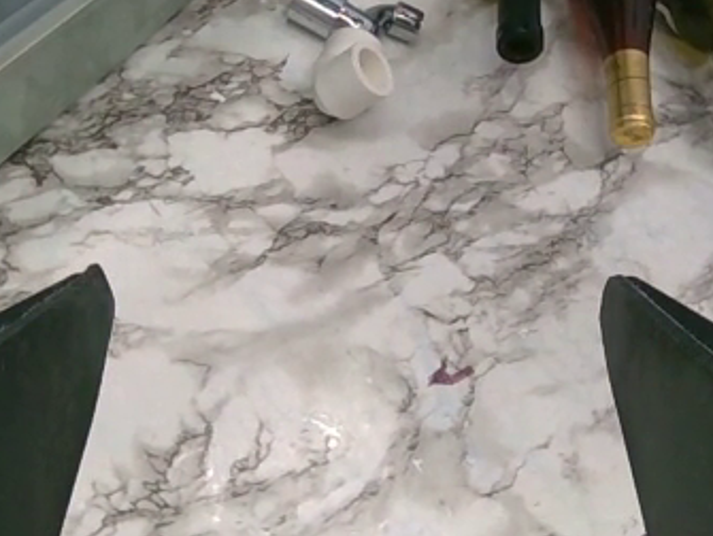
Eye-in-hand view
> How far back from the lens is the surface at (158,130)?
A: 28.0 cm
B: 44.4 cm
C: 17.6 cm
B
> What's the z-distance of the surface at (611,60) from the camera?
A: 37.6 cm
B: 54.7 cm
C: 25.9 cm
B
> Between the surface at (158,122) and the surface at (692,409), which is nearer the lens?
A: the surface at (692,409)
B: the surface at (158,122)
A
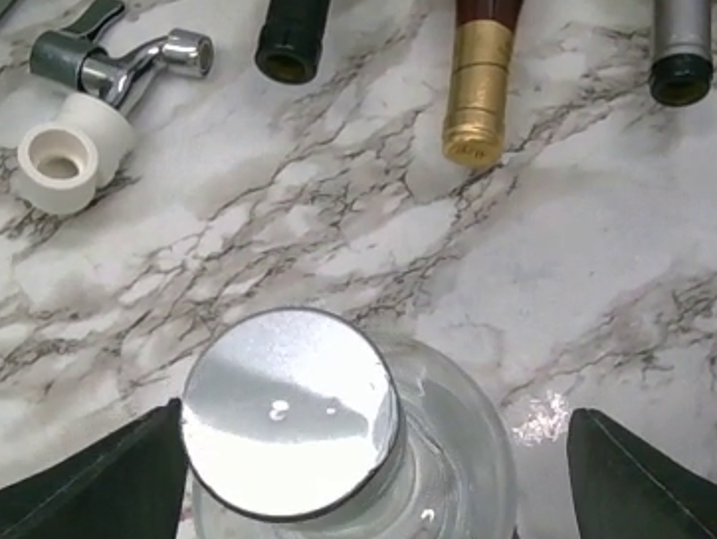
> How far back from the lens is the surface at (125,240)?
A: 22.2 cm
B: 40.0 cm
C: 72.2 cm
B
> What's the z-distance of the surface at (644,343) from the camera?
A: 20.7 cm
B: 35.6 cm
B
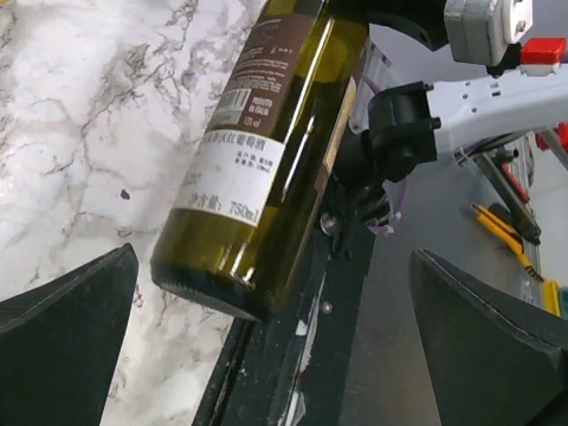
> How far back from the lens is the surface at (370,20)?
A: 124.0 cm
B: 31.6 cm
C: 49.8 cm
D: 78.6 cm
B
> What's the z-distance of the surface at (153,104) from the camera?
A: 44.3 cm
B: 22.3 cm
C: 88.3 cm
A
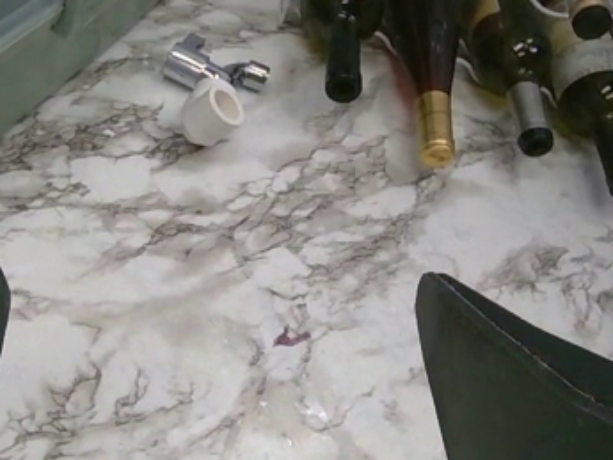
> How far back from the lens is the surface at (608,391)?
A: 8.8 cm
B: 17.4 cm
A
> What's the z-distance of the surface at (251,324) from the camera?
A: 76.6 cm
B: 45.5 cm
B
